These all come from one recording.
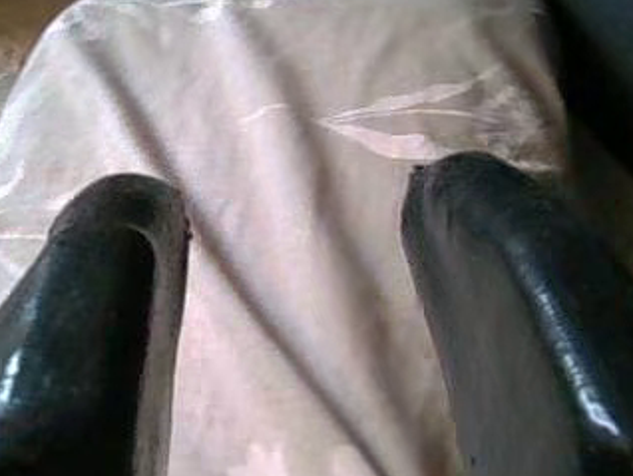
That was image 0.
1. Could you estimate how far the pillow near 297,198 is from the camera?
383 millimeters
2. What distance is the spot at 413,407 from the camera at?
291 millimeters
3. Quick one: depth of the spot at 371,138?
410 millimeters
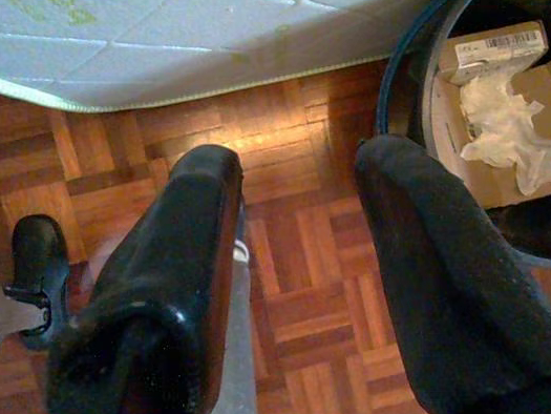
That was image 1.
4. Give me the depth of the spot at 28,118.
630 millimeters
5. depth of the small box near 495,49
491 millimeters
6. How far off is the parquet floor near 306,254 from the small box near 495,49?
391 millimeters
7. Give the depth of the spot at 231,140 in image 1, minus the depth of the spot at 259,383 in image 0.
326 millimeters
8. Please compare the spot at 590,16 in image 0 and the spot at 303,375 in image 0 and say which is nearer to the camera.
The spot at 303,375 in image 0
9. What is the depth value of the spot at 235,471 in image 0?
291 millimeters
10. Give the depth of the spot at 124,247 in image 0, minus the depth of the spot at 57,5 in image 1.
-197 millimeters
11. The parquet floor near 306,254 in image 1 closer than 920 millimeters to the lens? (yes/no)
Yes
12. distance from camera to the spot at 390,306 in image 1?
83 millimeters
